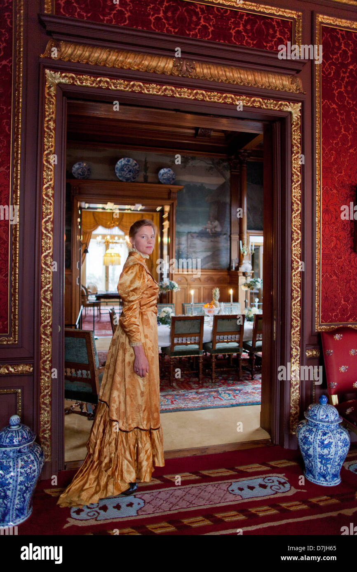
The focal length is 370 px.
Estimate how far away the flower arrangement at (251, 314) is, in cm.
573.8
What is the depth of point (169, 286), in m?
6.309
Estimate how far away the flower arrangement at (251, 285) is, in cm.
582.8
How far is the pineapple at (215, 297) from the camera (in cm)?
596.9
